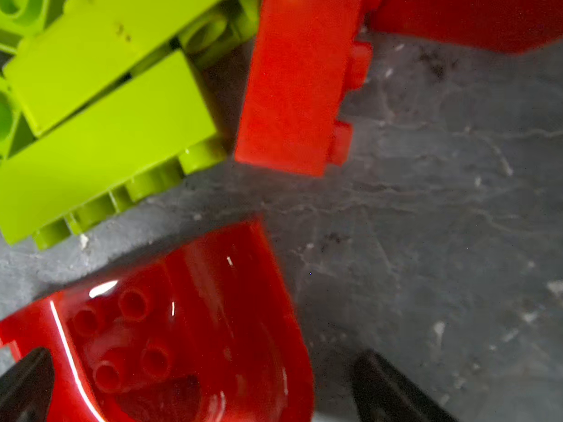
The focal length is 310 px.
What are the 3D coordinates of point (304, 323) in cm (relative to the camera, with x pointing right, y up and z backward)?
(0.6, -3.3, -10.7)

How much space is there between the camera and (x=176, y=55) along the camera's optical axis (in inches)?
2.48

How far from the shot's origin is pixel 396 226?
10.2 cm

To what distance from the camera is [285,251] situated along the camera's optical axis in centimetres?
10.3

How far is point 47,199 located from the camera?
2.64 inches

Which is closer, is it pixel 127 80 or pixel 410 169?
pixel 127 80

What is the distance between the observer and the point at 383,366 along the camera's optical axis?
9.8 cm

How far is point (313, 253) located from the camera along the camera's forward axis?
0.338ft

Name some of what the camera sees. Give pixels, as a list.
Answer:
- red arch [212, 292]

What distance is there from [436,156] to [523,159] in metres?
0.021

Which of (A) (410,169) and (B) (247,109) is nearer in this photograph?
(B) (247,109)

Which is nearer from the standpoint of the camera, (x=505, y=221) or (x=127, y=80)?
(x=127, y=80)

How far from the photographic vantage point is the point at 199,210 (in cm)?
10.0

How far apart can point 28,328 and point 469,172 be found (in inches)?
5.66

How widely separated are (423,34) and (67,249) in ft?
0.424

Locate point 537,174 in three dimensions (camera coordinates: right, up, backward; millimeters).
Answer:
(66, 10, -101)

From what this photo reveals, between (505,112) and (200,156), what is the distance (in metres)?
0.083

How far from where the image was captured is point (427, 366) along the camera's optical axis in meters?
0.109
